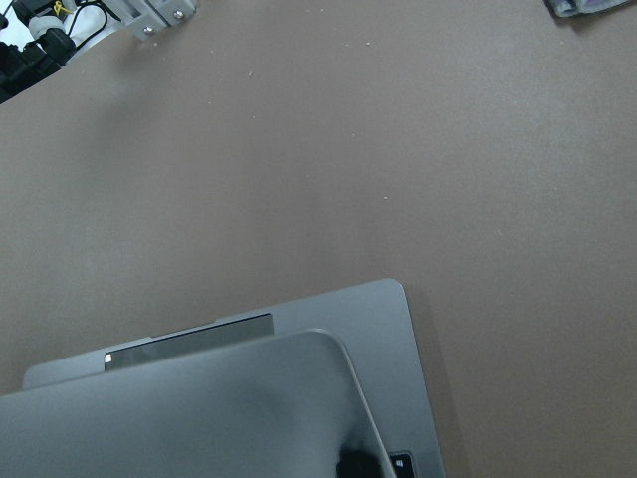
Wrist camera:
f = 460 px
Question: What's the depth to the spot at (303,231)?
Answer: The spot at (303,231) appears at a camera distance of 12.2in.

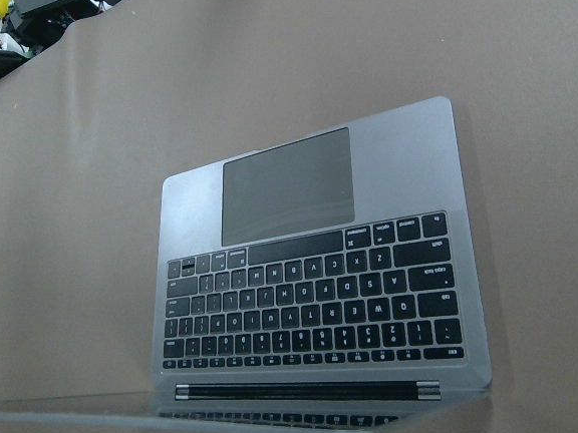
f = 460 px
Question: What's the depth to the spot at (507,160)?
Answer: The spot at (507,160) appears at a camera distance of 12.8in.

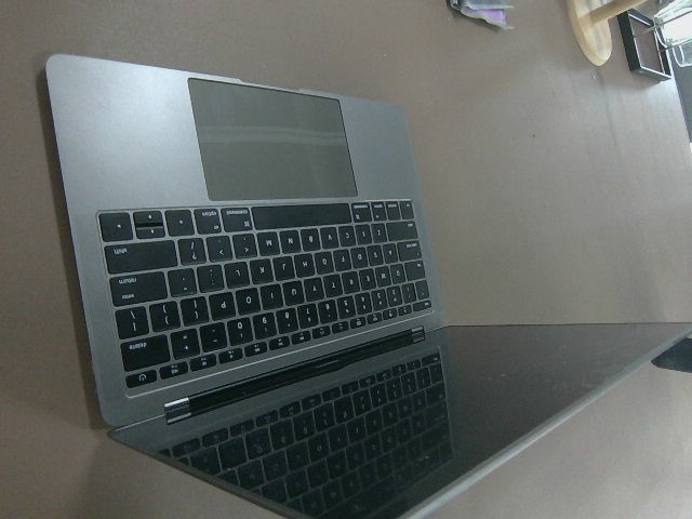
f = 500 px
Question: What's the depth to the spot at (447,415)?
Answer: The spot at (447,415) appears at a camera distance of 8.7in.

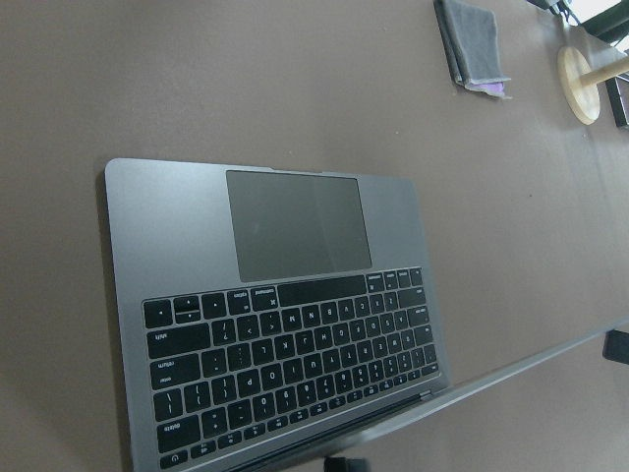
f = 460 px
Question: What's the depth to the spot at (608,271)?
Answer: The spot at (608,271) appears at a camera distance of 30.9in.

